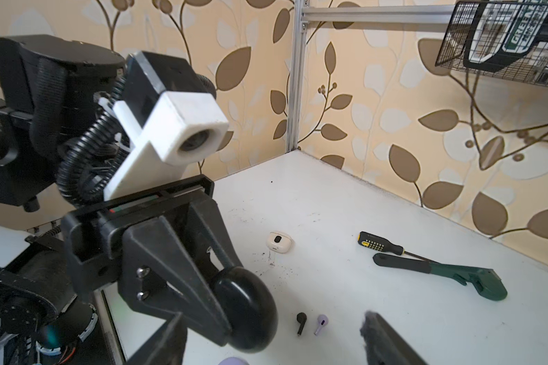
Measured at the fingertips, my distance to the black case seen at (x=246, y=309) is 4 centimetres.
